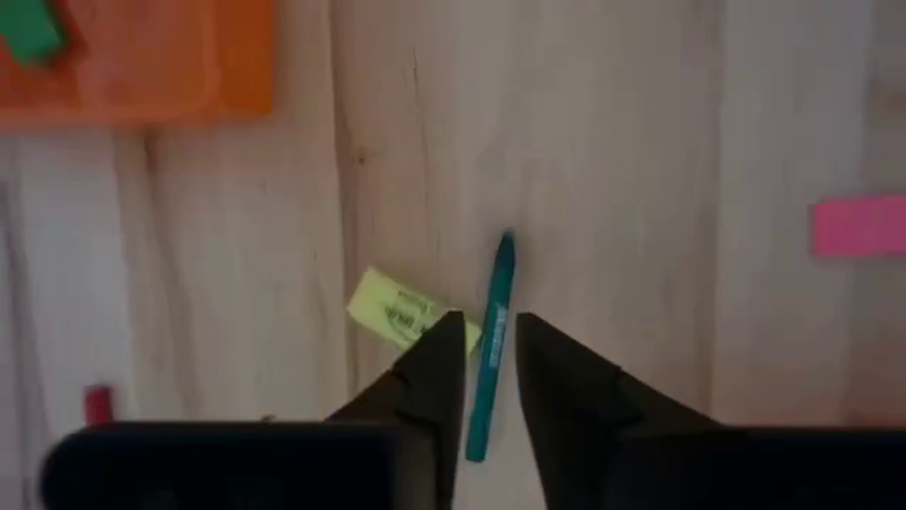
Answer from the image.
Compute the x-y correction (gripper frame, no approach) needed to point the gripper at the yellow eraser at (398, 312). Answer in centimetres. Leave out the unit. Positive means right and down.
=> [-3.2, 2.2]
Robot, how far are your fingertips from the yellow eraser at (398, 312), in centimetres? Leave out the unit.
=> 7.1
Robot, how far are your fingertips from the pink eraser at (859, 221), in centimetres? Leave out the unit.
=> 14.6
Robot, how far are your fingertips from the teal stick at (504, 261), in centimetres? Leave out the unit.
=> 6.2
